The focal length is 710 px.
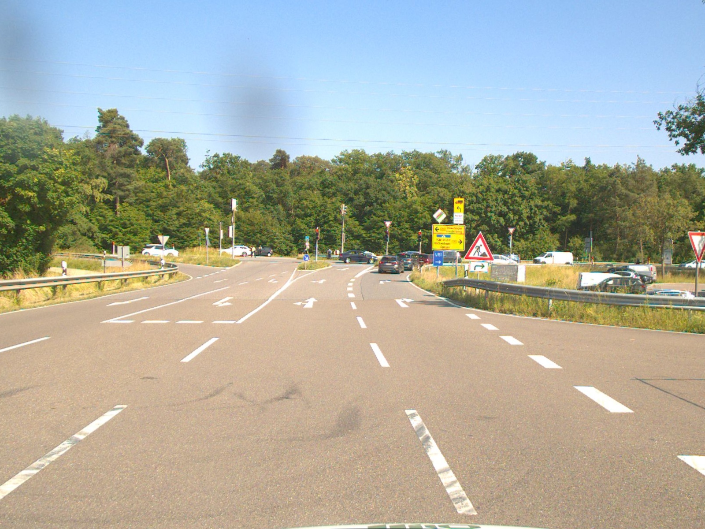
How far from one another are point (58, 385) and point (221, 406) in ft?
8.30

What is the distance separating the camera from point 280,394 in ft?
26.6

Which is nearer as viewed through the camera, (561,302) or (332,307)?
(561,302)

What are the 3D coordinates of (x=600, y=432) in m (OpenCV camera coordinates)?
(2.28, 1.47, 6.43)

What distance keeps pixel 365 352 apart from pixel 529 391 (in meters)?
3.91

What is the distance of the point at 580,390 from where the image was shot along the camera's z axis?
27.3ft

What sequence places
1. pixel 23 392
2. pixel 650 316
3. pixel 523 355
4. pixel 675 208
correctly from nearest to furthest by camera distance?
1. pixel 23 392
2. pixel 523 355
3. pixel 650 316
4. pixel 675 208

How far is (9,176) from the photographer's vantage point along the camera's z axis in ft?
132

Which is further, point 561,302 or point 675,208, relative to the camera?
point 675,208

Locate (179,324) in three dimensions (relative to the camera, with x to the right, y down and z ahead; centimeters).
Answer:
(-391, 130, 1634)

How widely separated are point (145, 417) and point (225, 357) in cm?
416

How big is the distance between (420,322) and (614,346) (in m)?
5.51

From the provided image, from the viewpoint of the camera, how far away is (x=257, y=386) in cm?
853

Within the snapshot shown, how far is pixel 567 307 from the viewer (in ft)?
62.8

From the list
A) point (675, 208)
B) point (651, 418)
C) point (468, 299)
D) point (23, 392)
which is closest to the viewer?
point (651, 418)

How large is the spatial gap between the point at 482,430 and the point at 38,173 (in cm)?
4126

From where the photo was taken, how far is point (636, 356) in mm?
11429

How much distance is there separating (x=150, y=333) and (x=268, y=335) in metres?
2.44

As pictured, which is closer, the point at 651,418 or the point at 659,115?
the point at 651,418

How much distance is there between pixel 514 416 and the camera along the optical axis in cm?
698

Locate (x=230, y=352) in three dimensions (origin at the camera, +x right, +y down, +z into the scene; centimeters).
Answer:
(-198, 135, 1167)

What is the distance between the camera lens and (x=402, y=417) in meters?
6.88

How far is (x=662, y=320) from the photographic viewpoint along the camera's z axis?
16913 millimetres
